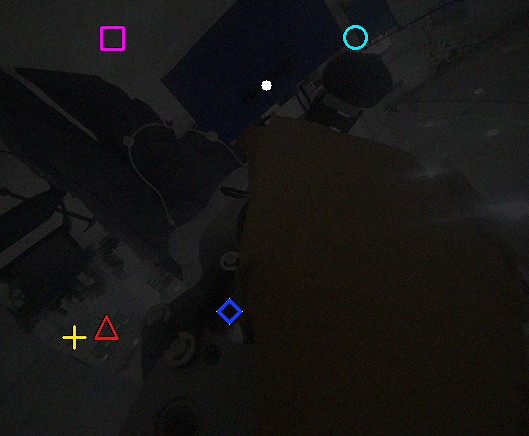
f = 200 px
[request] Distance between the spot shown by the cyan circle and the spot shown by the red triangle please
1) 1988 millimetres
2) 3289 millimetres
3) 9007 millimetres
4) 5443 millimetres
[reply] 3
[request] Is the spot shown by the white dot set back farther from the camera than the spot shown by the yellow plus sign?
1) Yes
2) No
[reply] 2
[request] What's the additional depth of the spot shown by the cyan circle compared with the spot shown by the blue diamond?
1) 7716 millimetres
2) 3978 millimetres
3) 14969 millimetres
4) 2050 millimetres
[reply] 2
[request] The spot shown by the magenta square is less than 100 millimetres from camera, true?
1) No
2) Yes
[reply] 1
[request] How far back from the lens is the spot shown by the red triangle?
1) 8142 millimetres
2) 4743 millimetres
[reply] 2
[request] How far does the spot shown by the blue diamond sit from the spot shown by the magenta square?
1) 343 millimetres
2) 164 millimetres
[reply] 1
